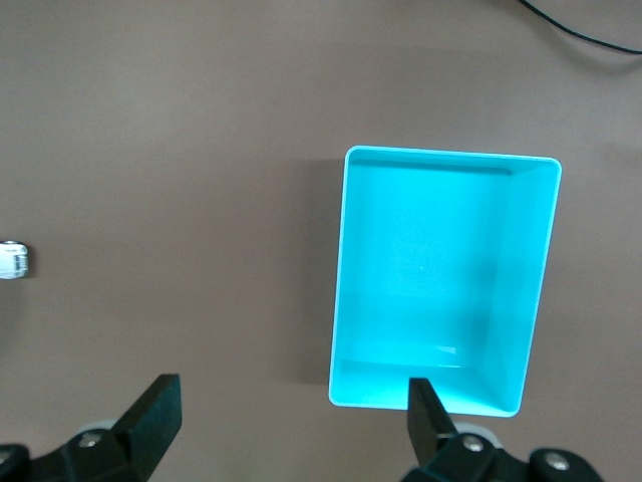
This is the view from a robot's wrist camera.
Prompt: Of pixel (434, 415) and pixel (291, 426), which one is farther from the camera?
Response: pixel (291, 426)

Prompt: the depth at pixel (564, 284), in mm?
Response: 554

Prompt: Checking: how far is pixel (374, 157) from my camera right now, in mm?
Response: 492

